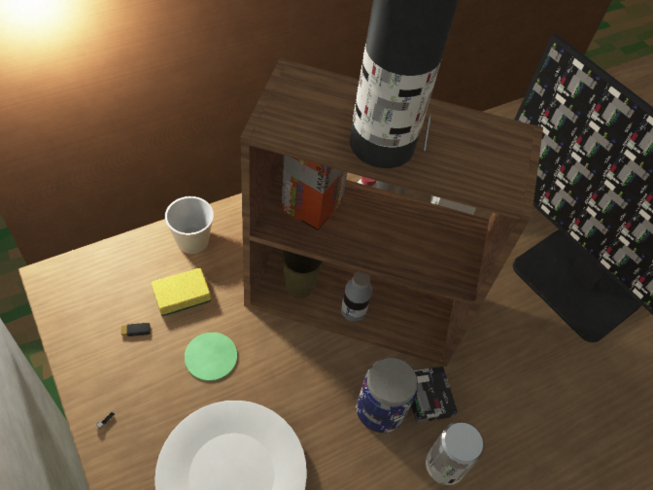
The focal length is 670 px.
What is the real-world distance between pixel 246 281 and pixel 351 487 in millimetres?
382

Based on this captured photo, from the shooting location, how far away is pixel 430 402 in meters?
1.144

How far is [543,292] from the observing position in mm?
1312

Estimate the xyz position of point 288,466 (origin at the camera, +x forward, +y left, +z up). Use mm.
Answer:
(1077, 61, -353)

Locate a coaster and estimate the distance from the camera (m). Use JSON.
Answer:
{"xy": [210, 356], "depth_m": 1.180}

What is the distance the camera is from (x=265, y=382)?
1166mm

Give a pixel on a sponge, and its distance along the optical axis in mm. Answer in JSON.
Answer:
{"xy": [181, 292], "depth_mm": 1216}

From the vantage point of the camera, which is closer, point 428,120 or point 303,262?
point 428,120

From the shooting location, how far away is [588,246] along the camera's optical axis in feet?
4.130

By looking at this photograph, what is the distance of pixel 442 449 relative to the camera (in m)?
1.012

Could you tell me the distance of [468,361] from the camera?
122.4cm

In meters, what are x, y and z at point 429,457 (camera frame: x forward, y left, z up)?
(1.087, -0.165, -0.342)

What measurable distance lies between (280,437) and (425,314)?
1.166 ft

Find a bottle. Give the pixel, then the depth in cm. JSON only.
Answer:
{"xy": [357, 297], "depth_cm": 116.8}

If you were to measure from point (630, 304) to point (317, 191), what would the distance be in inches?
27.91

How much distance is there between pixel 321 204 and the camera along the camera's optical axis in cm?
101.8

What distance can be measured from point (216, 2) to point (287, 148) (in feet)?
1.839

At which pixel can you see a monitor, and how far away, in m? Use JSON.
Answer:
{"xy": [636, 215], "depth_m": 1.134}

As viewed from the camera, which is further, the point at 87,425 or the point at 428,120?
the point at 87,425

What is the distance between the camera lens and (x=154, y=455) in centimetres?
107.9
